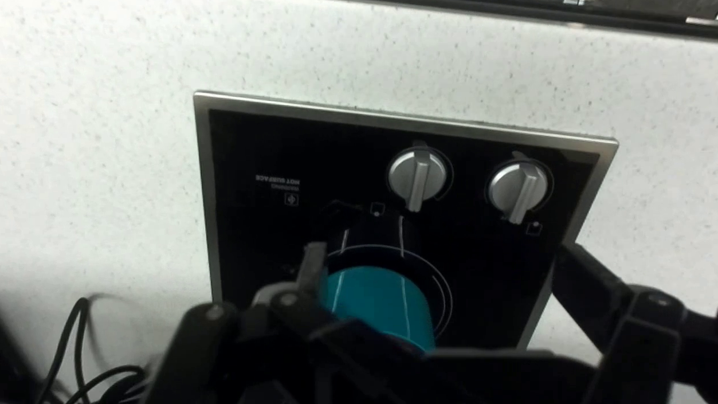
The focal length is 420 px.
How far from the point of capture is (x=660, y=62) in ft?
0.887

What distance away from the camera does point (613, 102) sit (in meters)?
0.285

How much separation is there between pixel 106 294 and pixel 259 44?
292mm

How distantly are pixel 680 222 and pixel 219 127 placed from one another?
0.359m

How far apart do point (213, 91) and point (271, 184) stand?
8.0 centimetres

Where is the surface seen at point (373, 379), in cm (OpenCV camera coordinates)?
(0.3, 3.4, 7.9)

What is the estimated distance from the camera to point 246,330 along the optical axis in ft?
0.361

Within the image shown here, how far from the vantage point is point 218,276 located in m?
0.379

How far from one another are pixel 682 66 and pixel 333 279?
28.5 cm

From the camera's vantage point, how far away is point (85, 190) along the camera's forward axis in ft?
1.135

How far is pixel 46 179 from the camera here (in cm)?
34.3

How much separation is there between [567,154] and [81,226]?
399 millimetres

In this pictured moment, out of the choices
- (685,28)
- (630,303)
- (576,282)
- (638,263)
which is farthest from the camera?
(638,263)

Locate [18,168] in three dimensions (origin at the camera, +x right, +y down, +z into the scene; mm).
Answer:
(-275, -27, 340)

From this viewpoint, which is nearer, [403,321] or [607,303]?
[607,303]

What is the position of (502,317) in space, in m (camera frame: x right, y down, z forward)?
(0.131, 0.106, 0.385)

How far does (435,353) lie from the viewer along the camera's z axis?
0.097m

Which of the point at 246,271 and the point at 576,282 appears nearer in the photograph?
the point at 576,282

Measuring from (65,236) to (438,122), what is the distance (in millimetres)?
337

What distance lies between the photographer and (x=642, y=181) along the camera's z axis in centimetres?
31.3

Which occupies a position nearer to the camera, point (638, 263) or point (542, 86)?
point (542, 86)

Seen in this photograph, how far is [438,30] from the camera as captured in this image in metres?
0.269

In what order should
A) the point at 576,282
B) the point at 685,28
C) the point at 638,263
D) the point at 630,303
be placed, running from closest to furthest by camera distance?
the point at 630,303 < the point at 576,282 < the point at 685,28 < the point at 638,263
